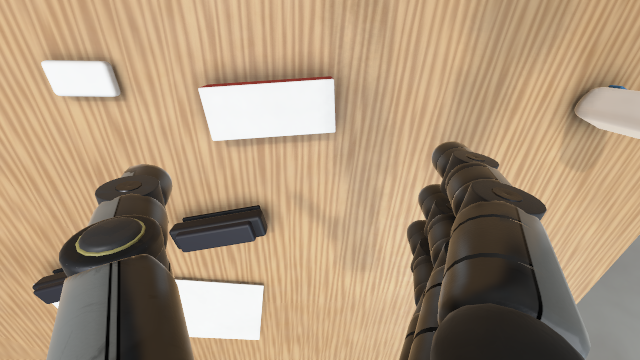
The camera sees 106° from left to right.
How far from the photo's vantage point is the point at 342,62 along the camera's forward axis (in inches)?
16.57

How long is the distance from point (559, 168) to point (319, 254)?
0.585 meters

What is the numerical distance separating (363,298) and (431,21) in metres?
0.692

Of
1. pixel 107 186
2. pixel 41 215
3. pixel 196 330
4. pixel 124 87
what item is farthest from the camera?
pixel 196 330

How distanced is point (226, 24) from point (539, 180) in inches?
28.18

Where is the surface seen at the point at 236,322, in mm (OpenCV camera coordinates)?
(-253, 431, 735)

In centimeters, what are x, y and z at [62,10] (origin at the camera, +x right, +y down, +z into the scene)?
(-39.1, -25.8, 36.9)

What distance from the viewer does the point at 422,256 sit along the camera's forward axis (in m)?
0.148

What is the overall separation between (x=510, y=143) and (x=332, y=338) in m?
0.763

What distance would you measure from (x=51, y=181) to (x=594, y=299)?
2.817 metres

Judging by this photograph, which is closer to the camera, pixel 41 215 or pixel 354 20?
pixel 354 20

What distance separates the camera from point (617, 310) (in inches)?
60.77

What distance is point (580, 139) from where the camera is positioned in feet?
1.676

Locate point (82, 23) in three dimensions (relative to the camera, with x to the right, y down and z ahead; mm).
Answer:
(-369, -243, 378)

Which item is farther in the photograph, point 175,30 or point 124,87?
point 124,87

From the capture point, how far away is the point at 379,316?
2.507 ft

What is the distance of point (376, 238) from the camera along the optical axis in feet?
2.009

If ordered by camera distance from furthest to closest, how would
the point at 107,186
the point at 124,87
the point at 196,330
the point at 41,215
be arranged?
the point at 196,330, the point at 41,215, the point at 124,87, the point at 107,186

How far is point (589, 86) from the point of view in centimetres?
46.0

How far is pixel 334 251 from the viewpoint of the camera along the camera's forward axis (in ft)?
2.055

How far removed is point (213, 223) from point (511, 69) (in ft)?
2.110

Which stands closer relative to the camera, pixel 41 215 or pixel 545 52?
pixel 545 52

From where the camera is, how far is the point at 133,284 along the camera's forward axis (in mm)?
72
